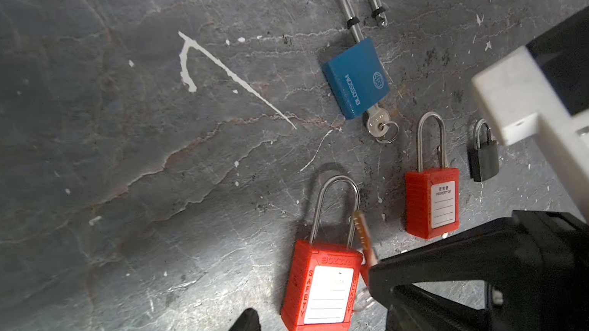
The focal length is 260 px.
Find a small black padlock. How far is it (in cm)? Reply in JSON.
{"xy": [483, 155], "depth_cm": 23.1}
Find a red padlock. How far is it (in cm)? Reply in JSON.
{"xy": [324, 287], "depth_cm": 14.7}
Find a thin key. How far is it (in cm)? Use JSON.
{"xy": [363, 235], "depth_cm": 16.8}
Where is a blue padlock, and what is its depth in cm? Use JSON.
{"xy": [356, 76], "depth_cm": 15.2}
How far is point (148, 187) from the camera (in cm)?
11.9
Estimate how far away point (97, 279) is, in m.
0.112
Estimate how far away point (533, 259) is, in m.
0.098
